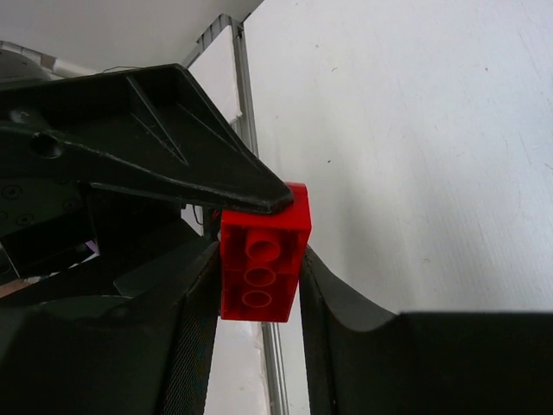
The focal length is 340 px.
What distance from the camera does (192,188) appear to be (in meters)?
0.114

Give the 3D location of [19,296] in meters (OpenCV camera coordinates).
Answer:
(-0.119, 0.038, 0.154)

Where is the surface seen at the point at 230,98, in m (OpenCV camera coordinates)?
(-0.078, -0.190, 0.565)

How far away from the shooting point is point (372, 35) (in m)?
0.377

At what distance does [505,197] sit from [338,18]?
0.966ft

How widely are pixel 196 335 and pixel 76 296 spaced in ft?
0.298

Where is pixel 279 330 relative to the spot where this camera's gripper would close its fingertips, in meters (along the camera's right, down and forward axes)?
(0.010, 0.133, 0.279)

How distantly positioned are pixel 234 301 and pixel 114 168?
74 mm

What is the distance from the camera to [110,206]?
16.8 cm

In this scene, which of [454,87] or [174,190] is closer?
[174,190]

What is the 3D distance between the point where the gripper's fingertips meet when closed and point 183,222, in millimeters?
76

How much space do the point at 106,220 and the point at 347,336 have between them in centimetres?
15.5

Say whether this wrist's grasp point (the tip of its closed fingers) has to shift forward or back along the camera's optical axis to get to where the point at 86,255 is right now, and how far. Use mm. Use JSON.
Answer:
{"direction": "forward", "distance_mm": 32}

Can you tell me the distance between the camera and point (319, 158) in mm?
413

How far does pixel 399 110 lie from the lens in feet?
1.121

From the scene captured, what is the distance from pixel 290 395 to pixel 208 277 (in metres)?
0.353

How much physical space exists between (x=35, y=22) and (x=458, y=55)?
2.267ft

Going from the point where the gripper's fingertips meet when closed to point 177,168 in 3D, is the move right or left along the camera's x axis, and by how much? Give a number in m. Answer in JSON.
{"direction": "left", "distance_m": 0.028}

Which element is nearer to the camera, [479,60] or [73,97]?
[73,97]

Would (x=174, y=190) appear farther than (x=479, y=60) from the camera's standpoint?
No

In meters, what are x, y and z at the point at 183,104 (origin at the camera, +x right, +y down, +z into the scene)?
(-0.041, -0.047, 0.147)

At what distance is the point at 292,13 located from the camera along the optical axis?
0.485 m

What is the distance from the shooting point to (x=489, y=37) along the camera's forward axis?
287 millimetres

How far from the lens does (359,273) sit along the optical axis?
35.3 cm

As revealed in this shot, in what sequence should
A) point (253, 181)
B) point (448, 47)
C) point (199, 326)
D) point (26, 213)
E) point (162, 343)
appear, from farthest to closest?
point (448, 47), point (26, 213), point (253, 181), point (199, 326), point (162, 343)

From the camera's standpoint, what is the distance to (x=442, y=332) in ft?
0.109

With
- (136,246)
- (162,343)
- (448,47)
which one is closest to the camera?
(162,343)
